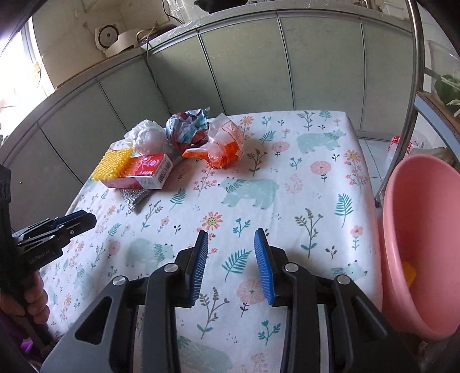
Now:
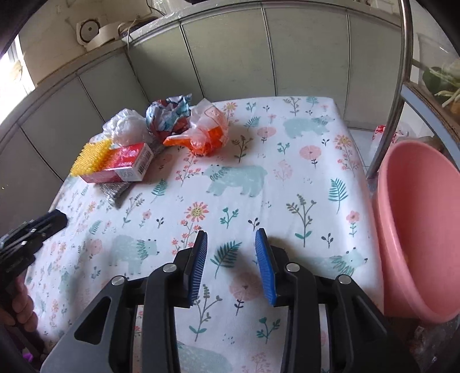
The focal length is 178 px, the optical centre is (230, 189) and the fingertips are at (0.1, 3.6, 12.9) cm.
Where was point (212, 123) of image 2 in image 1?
[228, 138]
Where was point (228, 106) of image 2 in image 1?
[245, 120]
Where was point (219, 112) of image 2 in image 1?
[235, 127]
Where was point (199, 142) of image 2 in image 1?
[216, 156]
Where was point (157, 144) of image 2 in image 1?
[176, 154]
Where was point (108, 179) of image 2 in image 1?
[128, 185]
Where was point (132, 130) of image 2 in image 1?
[153, 141]
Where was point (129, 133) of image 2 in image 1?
[150, 144]
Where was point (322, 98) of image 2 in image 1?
[335, 112]
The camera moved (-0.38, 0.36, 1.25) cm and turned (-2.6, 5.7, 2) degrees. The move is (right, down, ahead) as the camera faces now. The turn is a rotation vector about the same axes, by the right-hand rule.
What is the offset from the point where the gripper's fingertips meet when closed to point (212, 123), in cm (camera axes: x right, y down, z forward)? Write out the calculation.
Match in image 1: (228, 138)
Lens distortion: small
Without the rotation = (228, 138) rotated by (2.6, -5.7, -2) degrees = (208, 129)
Disparity in y = 129 - 123 = 6 px, too small to triangulate
Estimated depth ≈ 17.8 cm
Right of the camera ≈ -2.0 cm
Down from the camera ≈ -7.0 cm
Offset = (right, down, depth) - fingertips = (-2.0, -7.0, 17.8) - (0.1, 3.6, 12.9) = (-2.1, -10.6, 4.9) cm
Between the fingers? no
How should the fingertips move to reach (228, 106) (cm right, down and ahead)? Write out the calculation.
Match in image 1: (245, 120)
Lens distortion: small
Without the rotation = (245, 120) rotated by (2.6, -5.7, -2) degrees = (225, 111)
Disparity in y = 111 - 106 = 5 px, too small to triangulate
Estimated depth ≈ 24.4 cm
Right of the camera ≈ -0.3 cm
Down from the camera ≈ -12.4 cm
Offset = (right, down, depth) - fingertips = (-0.3, -12.4, 24.4) - (0.1, 3.6, 12.9) = (-0.4, -16.0, 11.5) cm
Between the fingers? no
